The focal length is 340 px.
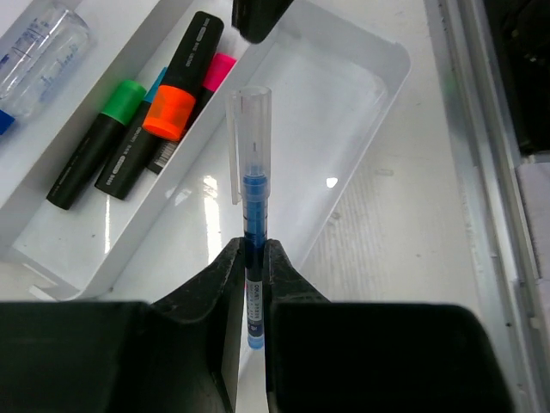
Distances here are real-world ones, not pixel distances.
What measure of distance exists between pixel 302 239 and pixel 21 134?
23.0 centimetres

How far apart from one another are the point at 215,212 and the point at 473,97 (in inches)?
9.13

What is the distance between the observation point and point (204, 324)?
0.06m

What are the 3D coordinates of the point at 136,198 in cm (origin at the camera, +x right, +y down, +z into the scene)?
(-9.8, -0.9, 25.0)

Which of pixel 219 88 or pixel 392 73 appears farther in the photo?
pixel 392 73

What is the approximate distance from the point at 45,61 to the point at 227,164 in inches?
6.11

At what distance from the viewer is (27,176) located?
223mm

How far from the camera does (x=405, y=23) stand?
0.29m

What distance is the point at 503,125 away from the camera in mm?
268

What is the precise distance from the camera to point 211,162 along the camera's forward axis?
258 millimetres

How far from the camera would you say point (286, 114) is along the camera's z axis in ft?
0.88

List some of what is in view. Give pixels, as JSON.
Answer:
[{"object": "clear cap", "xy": [252, 185]}]

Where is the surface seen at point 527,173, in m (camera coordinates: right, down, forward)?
(0.203, -0.029, 0.261)

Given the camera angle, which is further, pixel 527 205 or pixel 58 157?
pixel 527 205

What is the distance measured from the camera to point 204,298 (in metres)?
0.08

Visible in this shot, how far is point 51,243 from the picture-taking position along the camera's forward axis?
0.24 metres

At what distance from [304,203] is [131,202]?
12.8 cm

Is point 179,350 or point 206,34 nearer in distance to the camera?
point 179,350
